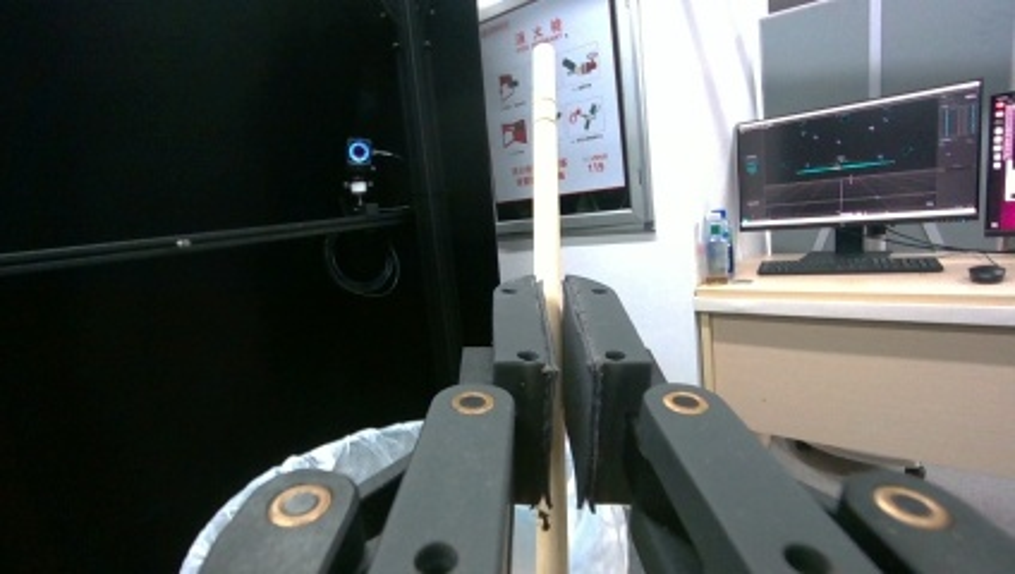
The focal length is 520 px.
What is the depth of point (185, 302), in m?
1.207
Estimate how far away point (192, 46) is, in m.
1.208
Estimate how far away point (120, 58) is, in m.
1.105
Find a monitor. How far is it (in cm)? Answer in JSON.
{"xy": [855, 166], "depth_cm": 147.9}
